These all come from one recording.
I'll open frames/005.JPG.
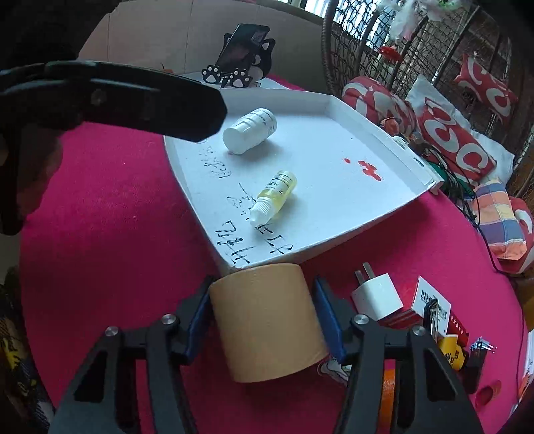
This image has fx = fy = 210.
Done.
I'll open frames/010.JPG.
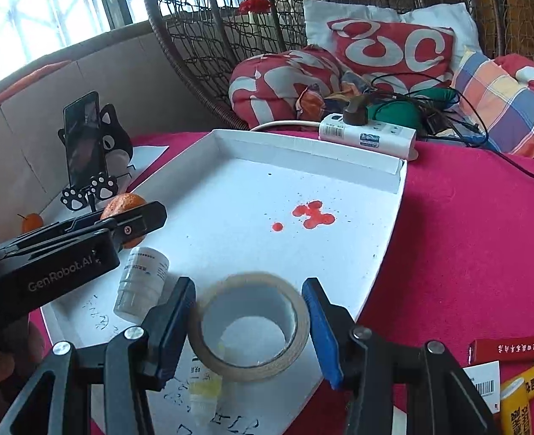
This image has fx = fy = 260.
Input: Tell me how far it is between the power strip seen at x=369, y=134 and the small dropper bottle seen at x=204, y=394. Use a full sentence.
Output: The segment joining the power strip seen at x=369, y=134 and the small dropper bottle seen at x=204, y=394 has a length of 30.7 centimeters.
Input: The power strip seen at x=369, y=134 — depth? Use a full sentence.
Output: The depth at the power strip seen at x=369, y=134 is 28.8 centimeters.
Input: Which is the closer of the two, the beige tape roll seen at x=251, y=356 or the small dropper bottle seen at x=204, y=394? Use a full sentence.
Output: The nearer to the camera, of the beige tape roll seen at x=251, y=356 and the small dropper bottle seen at x=204, y=394, is the small dropper bottle.
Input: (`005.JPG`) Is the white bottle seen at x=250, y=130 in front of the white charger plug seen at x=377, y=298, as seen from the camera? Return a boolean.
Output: false
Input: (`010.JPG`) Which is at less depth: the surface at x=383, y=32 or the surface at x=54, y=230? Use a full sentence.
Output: Between the surface at x=383, y=32 and the surface at x=54, y=230, the one closer to the camera is the surface at x=54, y=230.
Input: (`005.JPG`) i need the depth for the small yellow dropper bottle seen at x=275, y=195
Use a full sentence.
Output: The small yellow dropper bottle seen at x=275, y=195 is at a depth of 15.7 centimeters.
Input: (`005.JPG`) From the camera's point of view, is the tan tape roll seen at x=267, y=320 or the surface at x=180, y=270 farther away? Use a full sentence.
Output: When the surface at x=180, y=270 and the tan tape roll seen at x=267, y=320 are compared by camera distance, the farther is the surface at x=180, y=270.
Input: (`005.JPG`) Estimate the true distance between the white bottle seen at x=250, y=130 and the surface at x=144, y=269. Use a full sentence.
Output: From the white bottle seen at x=250, y=130 to the surface at x=144, y=269 it is 16.1 centimeters.
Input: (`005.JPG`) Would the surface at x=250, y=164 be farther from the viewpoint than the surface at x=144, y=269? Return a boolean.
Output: true
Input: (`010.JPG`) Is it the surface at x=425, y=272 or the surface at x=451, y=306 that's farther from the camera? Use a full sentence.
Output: Looking at the surface at x=425, y=272 and the surface at x=451, y=306, the one further back is the surface at x=425, y=272.
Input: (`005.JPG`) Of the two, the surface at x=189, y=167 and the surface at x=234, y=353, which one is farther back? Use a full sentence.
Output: Out of the surface at x=189, y=167 and the surface at x=234, y=353, the one further from the camera is the surface at x=189, y=167.
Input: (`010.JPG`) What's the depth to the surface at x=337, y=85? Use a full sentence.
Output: In camera coordinates, the surface at x=337, y=85 has a depth of 50.3 centimeters.
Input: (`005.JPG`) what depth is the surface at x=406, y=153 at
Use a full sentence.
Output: From where the picture was taken, the surface at x=406, y=153 is about 24.7 centimeters away.
